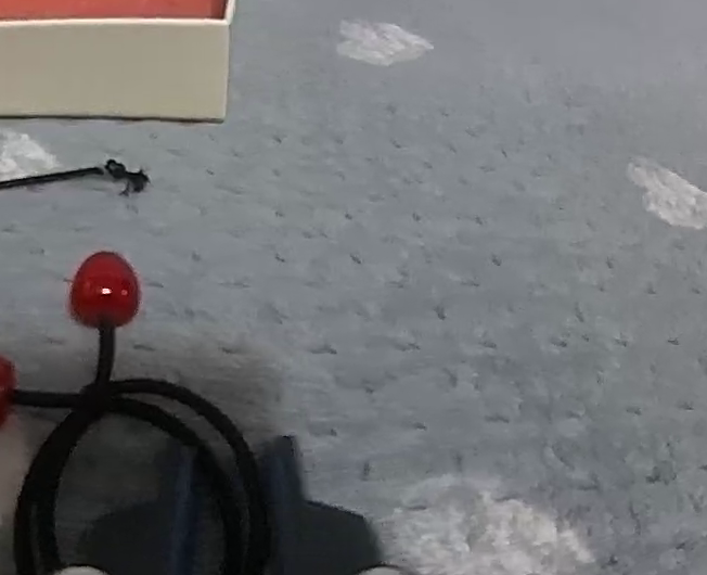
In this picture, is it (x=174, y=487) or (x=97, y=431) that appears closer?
(x=174, y=487)

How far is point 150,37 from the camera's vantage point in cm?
17.4

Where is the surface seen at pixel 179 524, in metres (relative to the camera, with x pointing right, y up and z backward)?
(-0.023, -0.033, -0.086)

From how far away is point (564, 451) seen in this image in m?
0.138

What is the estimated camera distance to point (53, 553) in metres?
0.101

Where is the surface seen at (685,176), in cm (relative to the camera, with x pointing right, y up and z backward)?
(12.7, 4.0, -22.8)

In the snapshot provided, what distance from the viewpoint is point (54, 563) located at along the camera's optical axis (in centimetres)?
9.9

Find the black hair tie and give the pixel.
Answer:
[249,512]

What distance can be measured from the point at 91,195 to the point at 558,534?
13.9 cm

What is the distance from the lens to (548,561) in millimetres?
120

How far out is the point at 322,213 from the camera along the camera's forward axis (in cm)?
17.5

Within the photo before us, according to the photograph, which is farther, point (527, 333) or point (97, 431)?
point (527, 333)

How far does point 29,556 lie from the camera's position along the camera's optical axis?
9.9 cm

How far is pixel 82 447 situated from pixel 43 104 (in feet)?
0.389

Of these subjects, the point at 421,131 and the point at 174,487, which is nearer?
the point at 174,487

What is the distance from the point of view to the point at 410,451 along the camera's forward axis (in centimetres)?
13.1

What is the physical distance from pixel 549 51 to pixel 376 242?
0.534 ft

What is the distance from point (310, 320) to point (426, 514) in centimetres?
5.1
